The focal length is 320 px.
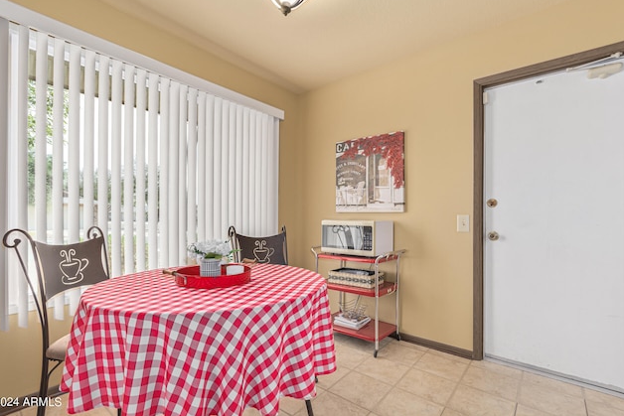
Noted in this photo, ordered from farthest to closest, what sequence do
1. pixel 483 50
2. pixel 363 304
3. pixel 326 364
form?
pixel 363 304 > pixel 483 50 > pixel 326 364

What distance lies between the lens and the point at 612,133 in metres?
1.98

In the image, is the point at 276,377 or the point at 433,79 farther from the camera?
the point at 433,79

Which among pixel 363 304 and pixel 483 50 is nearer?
pixel 483 50

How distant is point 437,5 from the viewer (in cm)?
213

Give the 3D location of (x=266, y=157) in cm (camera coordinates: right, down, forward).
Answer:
(-45, -50, 318)

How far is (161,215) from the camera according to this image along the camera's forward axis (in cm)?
231

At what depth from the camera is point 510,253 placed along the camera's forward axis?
235 cm

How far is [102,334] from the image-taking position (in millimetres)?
1078

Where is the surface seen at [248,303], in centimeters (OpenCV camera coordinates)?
(-23, 35, 115)

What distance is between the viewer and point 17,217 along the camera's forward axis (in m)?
1.72

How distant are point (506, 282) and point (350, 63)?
2243 millimetres

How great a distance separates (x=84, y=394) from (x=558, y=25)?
321cm

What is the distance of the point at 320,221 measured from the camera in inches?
134

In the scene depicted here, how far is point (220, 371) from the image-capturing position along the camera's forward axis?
104 cm

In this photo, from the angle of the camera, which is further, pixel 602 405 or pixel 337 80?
pixel 337 80

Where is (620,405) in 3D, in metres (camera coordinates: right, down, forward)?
(1.78, 1.14, 1.85)

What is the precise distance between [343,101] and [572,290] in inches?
95.6

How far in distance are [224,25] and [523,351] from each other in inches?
127

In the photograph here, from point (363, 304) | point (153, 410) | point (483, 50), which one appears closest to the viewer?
point (153, 410)

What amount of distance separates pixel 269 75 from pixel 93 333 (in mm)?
2754

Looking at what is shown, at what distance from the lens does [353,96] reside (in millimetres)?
3174

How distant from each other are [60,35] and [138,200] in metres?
1.04
